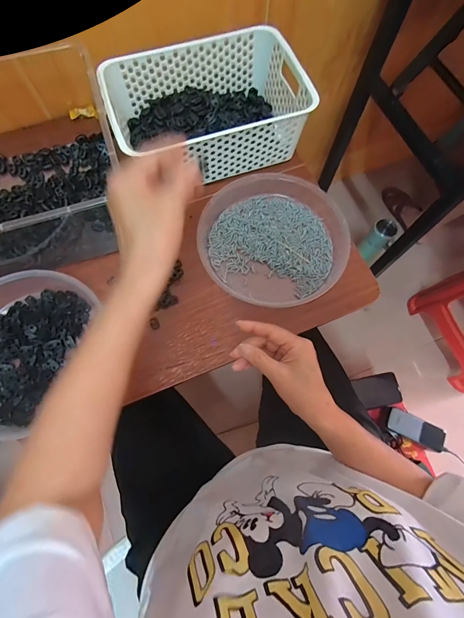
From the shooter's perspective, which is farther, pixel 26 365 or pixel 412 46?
pixel 412 46

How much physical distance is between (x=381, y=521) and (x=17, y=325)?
50.7cm

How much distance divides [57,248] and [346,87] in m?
0.799

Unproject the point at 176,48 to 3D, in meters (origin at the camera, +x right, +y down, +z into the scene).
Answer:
(-0.092, -0.431, 0.506)

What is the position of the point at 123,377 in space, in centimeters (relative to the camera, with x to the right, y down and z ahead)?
(-9.8, 6.3, 27.8)

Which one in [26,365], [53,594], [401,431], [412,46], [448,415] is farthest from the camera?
[448,415]

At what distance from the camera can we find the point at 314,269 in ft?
1.628

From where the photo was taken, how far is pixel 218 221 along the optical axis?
0.520m

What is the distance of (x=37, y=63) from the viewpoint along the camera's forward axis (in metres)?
0.531

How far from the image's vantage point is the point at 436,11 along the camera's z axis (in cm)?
80.7

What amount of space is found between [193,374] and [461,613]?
0.344 metres

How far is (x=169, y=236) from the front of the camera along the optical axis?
0.901 feet

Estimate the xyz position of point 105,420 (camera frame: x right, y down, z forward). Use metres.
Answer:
(-0.110, 0.097, 0.266)

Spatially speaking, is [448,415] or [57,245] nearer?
[57,245]

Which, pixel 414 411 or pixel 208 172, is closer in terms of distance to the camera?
pixel 208 172

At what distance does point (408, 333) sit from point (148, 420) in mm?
978

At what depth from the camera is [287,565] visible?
23.2 cm

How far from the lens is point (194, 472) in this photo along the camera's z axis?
20.42 inches

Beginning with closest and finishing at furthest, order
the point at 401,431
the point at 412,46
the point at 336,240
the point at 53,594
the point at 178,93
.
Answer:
the point at 53,594 → the point at 336,240 → the point at 178,93 → the point at 401,431 → the point at 412,46

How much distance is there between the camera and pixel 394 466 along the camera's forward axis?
0.346 metres

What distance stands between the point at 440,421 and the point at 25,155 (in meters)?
1.364

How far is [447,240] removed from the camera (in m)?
1.110

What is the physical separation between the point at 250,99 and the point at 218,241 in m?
0.305
